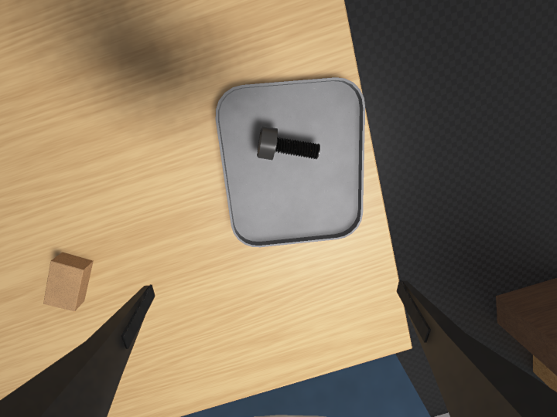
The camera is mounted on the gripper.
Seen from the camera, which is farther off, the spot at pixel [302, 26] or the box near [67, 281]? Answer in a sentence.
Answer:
Ranking the spot at pixel [302, 26] and the box near [67, 281] by depth, the farther comes out as the box near [67, 281].
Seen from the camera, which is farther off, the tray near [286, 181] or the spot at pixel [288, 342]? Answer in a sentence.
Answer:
Ranking the tray near [286, 181] and the spot at pixel [288, 342] by depth, the farther comes out as the spot at pixel [288, 342].
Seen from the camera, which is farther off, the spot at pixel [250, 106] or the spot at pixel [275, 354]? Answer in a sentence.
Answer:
Ranking the spot at pixel [250, 106] and the spot at pixel [275, 354] by depth, the farther comes out as the spot at pixel [275, 354].
